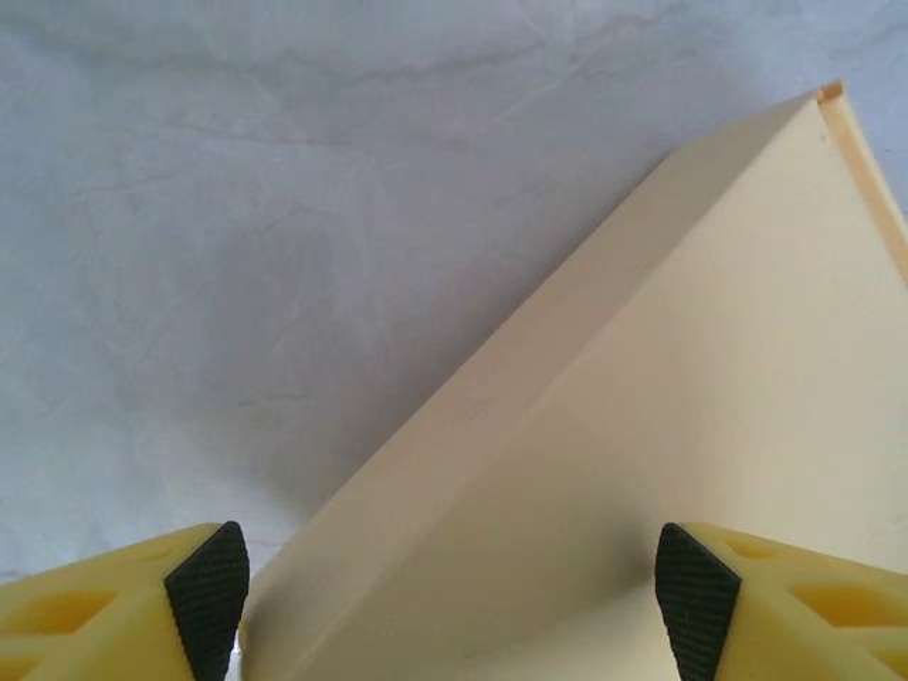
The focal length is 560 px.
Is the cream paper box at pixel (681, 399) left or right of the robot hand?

Right, that's it.

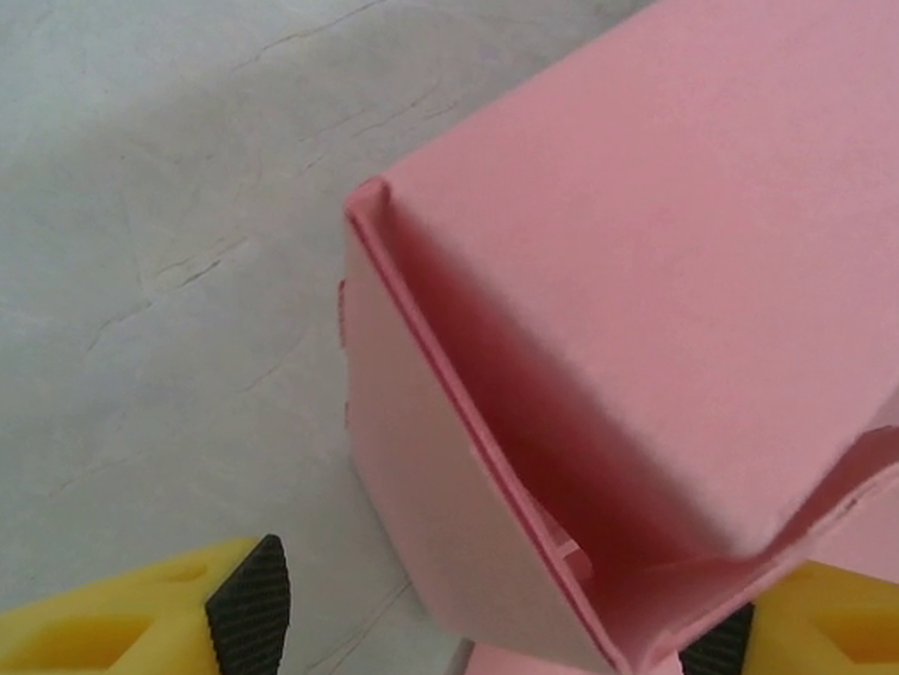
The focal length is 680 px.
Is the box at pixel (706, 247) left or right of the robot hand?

Right, that's it.

